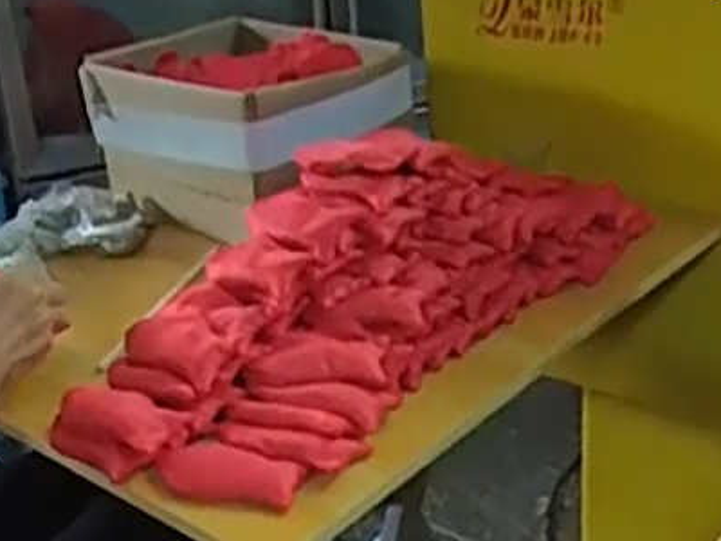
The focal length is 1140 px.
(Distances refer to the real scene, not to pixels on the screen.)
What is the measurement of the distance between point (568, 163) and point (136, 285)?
41.8cm

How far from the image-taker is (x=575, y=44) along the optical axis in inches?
40.73

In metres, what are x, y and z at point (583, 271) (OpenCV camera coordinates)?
(0.175, 0.001, 0.907)

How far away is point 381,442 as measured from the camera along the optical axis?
734mm

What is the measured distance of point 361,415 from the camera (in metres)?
0.740

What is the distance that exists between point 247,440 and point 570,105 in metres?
0.497

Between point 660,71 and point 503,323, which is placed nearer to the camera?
point 503,323

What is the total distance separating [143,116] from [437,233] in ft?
1.217

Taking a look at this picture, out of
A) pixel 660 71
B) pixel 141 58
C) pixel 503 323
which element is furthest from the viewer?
pixel 141 58

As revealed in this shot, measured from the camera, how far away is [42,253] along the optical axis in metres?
1.007

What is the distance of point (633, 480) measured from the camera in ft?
4.349

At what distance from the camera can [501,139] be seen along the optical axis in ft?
3.594

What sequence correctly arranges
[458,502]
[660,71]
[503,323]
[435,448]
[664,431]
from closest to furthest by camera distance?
1. [435,448]
2. [503,323]
3. [660,71]
4. [664,431]
5. [458,502]

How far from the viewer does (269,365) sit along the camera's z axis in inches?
30.31

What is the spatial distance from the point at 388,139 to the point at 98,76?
1.077 feet

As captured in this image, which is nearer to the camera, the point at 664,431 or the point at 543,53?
the point at 543,53

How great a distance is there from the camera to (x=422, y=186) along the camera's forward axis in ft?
2.820

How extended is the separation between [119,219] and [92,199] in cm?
4.0

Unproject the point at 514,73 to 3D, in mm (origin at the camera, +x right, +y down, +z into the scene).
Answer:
(144, -184, 1074)

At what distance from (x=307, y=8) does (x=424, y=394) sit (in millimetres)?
1173

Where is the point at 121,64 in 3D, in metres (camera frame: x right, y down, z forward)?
(-0.233, -0.201, 1.101)

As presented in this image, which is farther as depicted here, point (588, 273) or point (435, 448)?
point (588, 273)

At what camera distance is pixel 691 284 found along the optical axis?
3.485 ft
